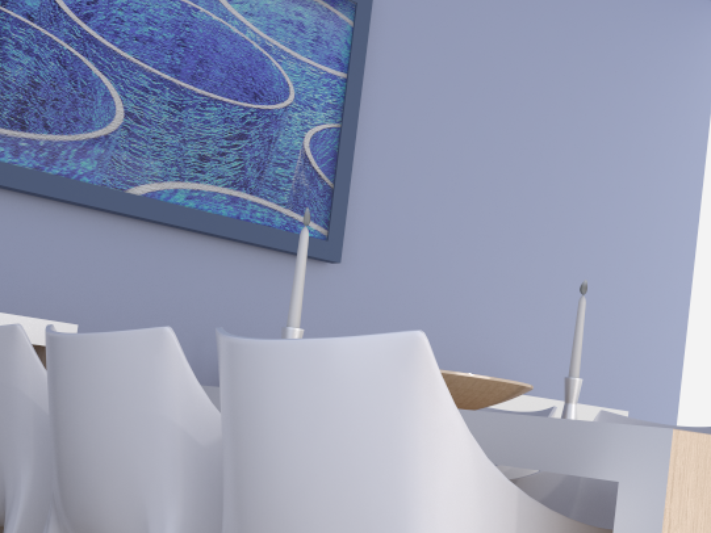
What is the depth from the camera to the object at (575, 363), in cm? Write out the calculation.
Opposite edges: (583, 282), (569, 419)
True size across the view ≈ 31.0 cm
Size in pixels = √((583 − 569)² + (419 − 282)²) = 138 px
Focal length ≈ 1170 px
Distance = focal length × true size / size in pixels = 1170 × 31.0 / 138 = 262.8 cm
